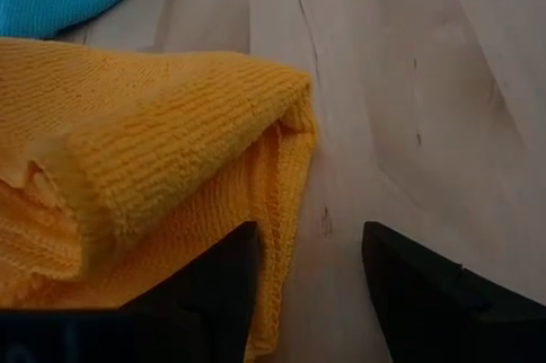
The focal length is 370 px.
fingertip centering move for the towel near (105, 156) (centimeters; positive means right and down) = -4.9, -3.2
